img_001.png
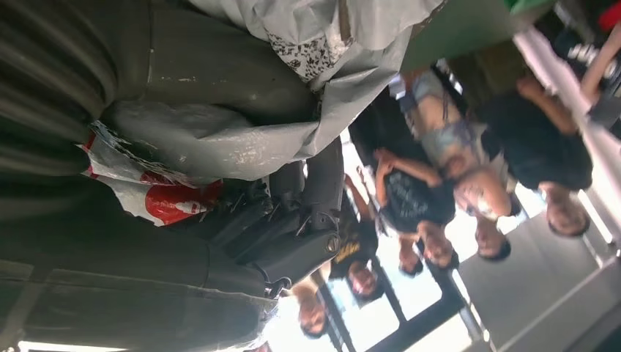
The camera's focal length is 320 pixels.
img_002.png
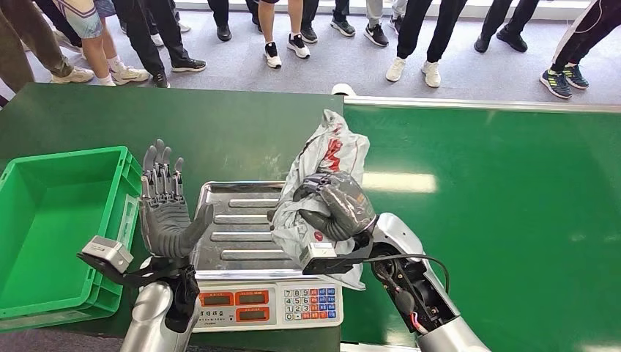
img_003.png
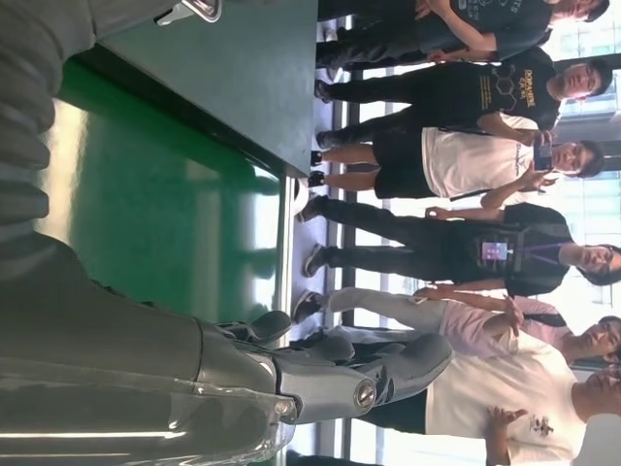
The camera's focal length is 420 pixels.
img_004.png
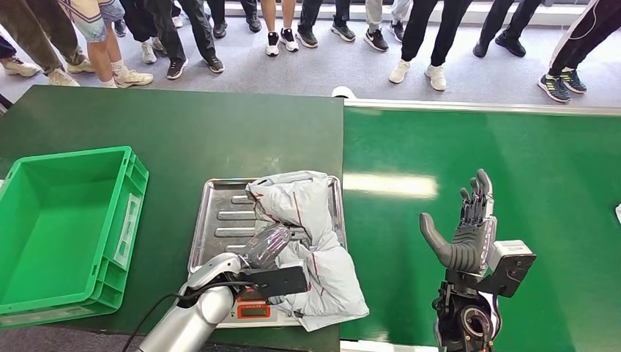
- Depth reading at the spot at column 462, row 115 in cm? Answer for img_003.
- Approximately 156.6 cm
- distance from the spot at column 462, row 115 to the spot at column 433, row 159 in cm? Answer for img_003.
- Approximately 20.9 cm
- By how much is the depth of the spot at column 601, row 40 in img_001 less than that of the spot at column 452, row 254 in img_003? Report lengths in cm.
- 68.1 cm
